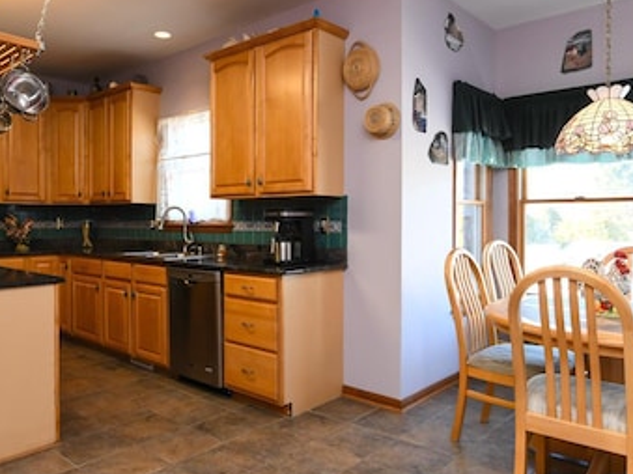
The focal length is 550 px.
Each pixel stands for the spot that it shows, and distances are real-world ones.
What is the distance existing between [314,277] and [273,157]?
81 cm

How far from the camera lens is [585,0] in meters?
3.85

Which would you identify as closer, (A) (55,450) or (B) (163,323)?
(A) (55,450)

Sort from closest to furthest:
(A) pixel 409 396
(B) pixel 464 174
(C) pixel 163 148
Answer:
(A) pixel 409 396 < (B) pixel 464 174 < (C) pixel 163 148

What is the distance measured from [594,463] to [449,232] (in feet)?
5.70

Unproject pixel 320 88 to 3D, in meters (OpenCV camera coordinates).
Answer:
(0.01, -0.91, 3.36)

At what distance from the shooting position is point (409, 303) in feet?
11.3

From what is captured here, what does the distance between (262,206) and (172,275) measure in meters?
0.87

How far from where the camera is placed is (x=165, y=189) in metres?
4.99

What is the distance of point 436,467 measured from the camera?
2616mm

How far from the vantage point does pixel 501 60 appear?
14.4ft

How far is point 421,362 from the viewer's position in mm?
3552

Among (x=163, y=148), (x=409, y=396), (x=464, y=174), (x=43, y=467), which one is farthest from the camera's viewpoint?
(x=163, y=148)

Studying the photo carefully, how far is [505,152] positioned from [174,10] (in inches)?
105

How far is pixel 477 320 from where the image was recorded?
3.12 m

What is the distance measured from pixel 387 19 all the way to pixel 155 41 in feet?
7.09

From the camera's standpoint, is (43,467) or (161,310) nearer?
(43,467)

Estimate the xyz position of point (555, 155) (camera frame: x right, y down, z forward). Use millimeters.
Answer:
(1697, -582, 4039)

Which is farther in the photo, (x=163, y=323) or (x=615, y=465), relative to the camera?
(x=163, y=323)

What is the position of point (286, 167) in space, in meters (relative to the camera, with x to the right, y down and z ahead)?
(-0.20, -0.44, 3.44)

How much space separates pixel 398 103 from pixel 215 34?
186 cm

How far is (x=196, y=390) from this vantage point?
367 centimetres

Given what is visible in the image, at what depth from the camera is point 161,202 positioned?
5.05 metres
